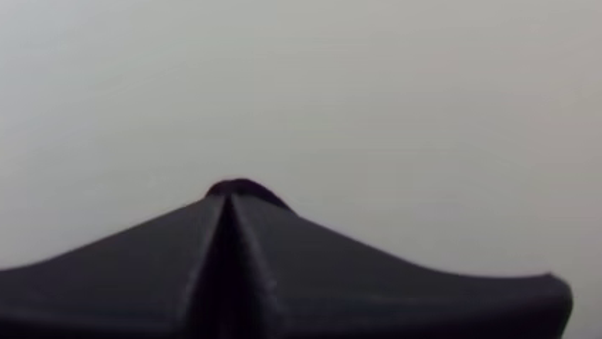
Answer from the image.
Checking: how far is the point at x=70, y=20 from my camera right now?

42.3 cm.

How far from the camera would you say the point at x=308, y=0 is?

42.3 cm.

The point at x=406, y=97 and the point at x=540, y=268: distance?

25.7 cm.

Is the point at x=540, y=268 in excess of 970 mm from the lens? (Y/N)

N.

